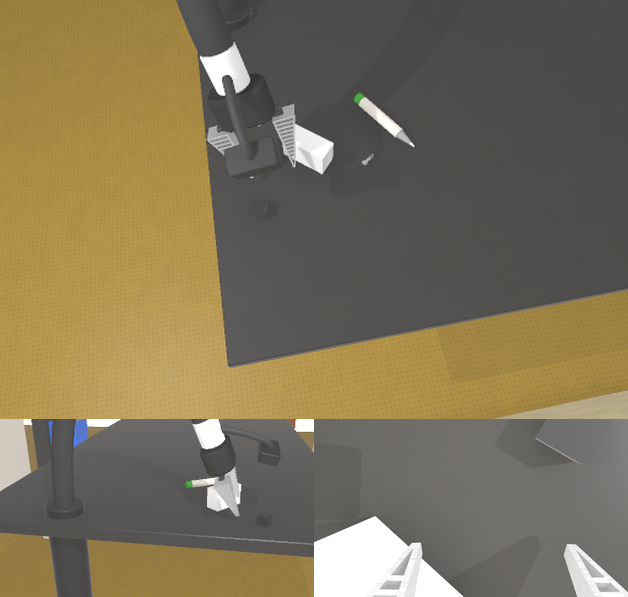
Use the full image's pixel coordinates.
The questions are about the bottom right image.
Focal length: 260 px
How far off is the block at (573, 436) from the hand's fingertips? Around 61mm, I'd say.
